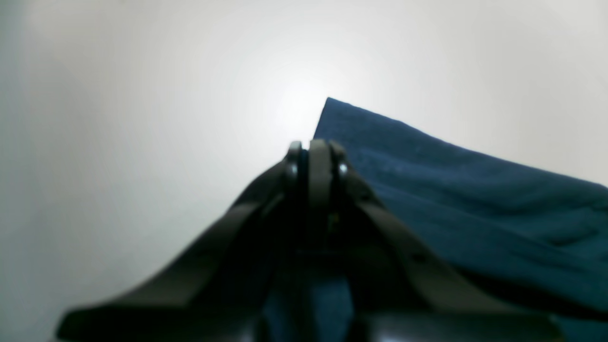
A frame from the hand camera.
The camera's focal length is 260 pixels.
viewer distance to the spot at pixel (243, 52):
18.6 cm
the spot at pixel (242, 180) camera range:
16.0 cm
the spot at pixel (161, 93) depth from viewpoint:
17.0 cm
camera-to-spot at pixel (87, 91) distance:
16.5 cm
sensor-to-spot at pixel (492, 248) distance:
16.0 cm
lens-to-spot at pixel (17, 91) distance:
16.0 cm
the spot at pixel (541, 281) distance from viewpoint:
15.8 cm
